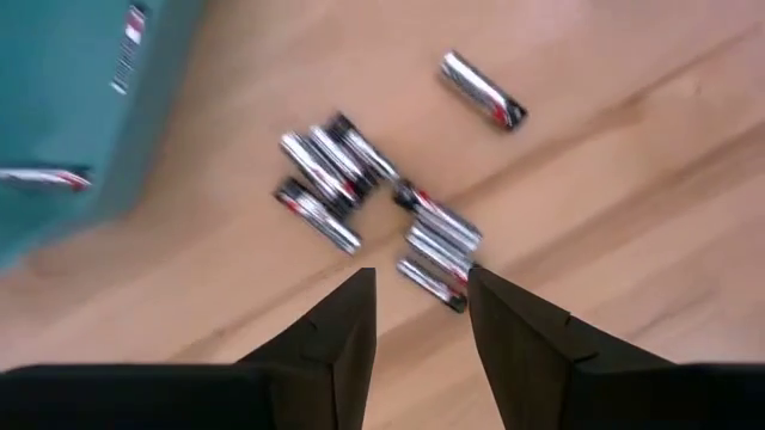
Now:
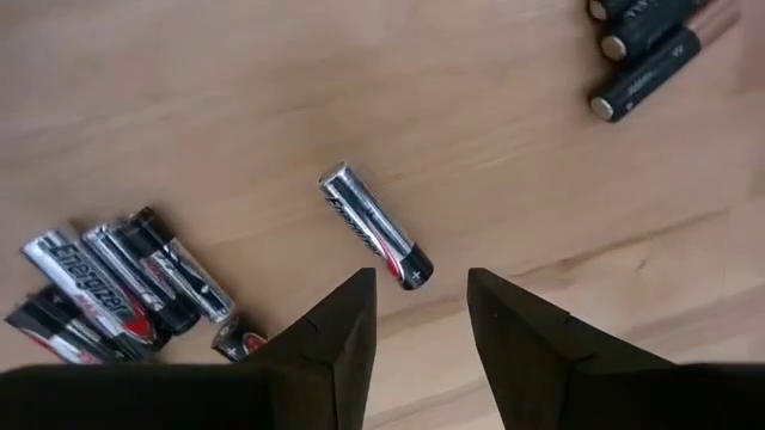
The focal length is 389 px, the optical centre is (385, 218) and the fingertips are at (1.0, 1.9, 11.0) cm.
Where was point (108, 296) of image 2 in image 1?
[326, 171]
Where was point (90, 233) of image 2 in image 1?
[311, 130]
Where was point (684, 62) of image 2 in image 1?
out of view
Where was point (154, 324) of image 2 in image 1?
[354, 189]
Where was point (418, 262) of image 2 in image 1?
[515, 104]
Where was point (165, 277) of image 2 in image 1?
[356, 155]
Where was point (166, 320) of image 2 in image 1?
[361, 185]
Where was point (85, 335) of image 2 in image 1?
[316, 201]
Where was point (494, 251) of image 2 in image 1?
[571, 99]
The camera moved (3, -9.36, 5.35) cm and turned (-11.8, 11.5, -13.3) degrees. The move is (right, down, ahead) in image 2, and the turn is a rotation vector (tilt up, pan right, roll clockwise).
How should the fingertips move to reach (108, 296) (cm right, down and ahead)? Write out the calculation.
Match in image 1: (326, 171)
Lens distortion: small
Corrected for the turn = (326, 171) rotated by (11.8, -11.5, 13.3) degrees = (261, 59)
Shift in y = 59 - 296 = -237 px
Pixels from centre = 59 - 218 = -159 px
Depth = (focal length · move down - pixels from centre · move ahead) / shift = (389 · (-9.36) - (-159) · 5.35) / (-237) = (-3641.04 - (-850.65)) / (-237) = -2790.39 / (-237) = 11.8 cm
Right of the camera = (x - centre x) · depth / focal length = (108 - 385) · 11.8 / 389 = -8.4 cm
Down from the camera = (y - centre y) · depth / focal length = (296 - 218) · 11.8 / 389 = 2.4 cm
From the fingertips = (right, down, depth) - fingertips = (-8.4, 2.4, 11.8) - (1.0, 1.9, 11.0) = (-9.4, 0.5, 0.8) cm
Between the fingers? no
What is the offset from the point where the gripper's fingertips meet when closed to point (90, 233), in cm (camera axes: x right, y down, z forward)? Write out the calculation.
Match in image 1: (311, 130)
Lens distortion: small
Corrected for the turn = (311, 130) rotated by (11.8, -11.5, 13.3) degrees = (253, 6)
Shift in y = 6 - 233 = -227 px
Pixels from centre = 6 - 218 = -212 px
Depth = (focal length · move down - pixels from centre · move ahead) / shift = (389 · (-9.36) - (-212) · 5.35) / (-227) = (-3641.04 - (-1134.2)) / (-227) = -2506.84 / (-227) = 11.0 cm
Right of the camera ≈ -8.5 cm
Down from the camera ≈ 0.4 cm
From the fingertips = (right, down, depth) - fingertips = (-8.5, 0.4, 11.0) - (1.0, 1.9, 11.0) = (-9.5, -1.5, 0.0) cm
Between the fingers? no
